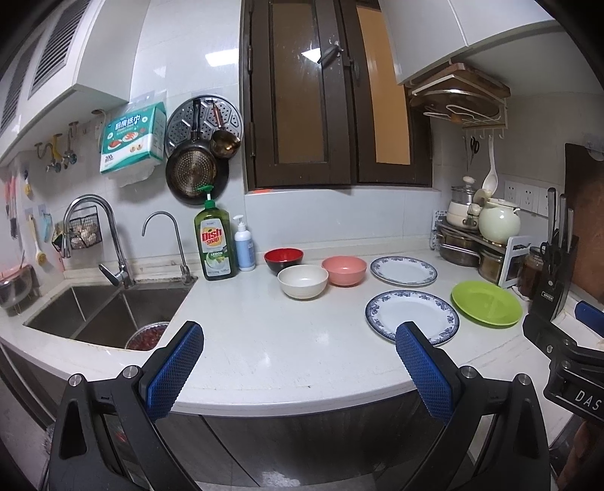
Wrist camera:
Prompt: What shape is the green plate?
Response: Round

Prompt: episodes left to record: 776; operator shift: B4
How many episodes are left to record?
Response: 776 episodes

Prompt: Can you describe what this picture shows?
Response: A kitchen counter with a sink, bottles, bowls and plates, seen from behind the two fingers of a gripper.

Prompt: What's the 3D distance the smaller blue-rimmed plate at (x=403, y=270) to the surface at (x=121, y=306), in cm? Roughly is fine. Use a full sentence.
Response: The distance from the smaller blue-rimmed plate at (x=403, y=270) to the surface at (x=121, y=306) is 96 cm.

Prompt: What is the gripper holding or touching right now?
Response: The gripper is open and isn't holding anything.

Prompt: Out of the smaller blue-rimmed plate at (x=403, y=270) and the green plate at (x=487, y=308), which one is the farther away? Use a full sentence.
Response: Of the smaller blue-rimmed plate at (x=403, y=270) and the green plate at (x=487, y=308), the one sitting further away is the smaller blue-rimmed plate.

